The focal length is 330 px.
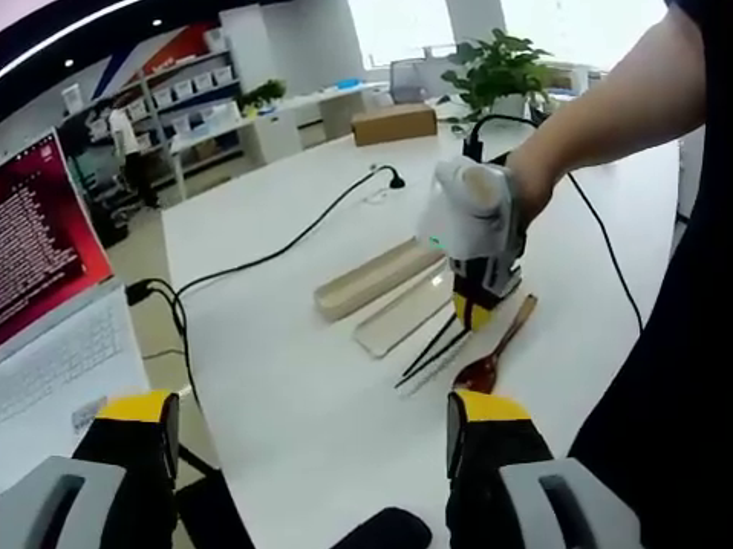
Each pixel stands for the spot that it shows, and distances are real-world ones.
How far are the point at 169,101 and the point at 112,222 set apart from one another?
2358mm

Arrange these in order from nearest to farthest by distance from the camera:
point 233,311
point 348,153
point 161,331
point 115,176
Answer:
1. point 233,311
2. point 348,153
3. point 161,331
4. point 115,176

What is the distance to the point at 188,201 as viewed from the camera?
957 mm

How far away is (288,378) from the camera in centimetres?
35.8

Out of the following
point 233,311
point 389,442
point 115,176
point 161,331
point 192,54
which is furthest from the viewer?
point 192,54

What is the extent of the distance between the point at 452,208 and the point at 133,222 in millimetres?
4642

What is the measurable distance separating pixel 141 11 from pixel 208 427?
18.582 feet

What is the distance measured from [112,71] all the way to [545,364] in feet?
20.839

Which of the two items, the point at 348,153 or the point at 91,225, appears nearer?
the point at 91,225

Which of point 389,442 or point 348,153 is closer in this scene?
point 389,442

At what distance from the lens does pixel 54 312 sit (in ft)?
0.916

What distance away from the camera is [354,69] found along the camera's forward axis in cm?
410.2

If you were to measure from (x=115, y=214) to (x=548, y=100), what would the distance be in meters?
4.762

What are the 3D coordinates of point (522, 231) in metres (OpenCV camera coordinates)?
(0.138, -0.034, 0.258)

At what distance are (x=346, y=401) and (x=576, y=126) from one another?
34.4 cm

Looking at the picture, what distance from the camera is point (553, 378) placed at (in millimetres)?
293

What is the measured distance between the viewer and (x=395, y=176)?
713mm

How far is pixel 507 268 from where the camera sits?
0.280 meters

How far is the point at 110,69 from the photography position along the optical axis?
10.795ft

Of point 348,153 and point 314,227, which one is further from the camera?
point 348,153

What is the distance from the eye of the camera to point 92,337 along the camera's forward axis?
0.270 m

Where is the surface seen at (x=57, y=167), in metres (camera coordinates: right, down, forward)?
(-0.393, -0.130, 0.253)

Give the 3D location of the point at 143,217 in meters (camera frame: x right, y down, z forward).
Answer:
(-2.997, -0.722, 3.556)
